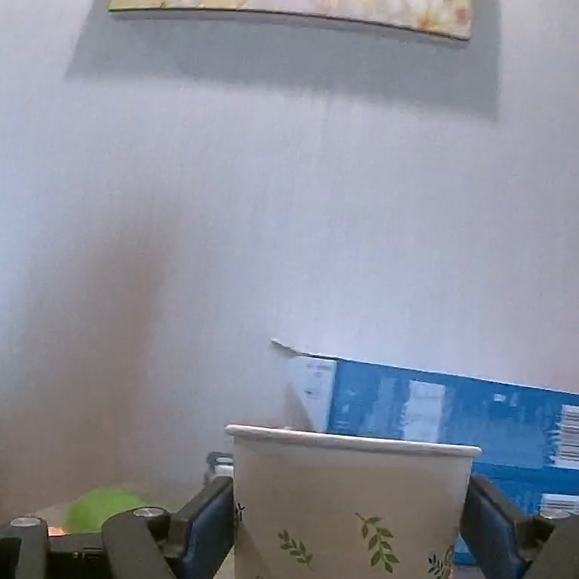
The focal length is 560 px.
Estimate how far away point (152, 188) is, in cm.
85.1
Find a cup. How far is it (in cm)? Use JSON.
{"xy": [346, 527], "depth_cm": 11.2}
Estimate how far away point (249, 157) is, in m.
0.868
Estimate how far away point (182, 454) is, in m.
0.819
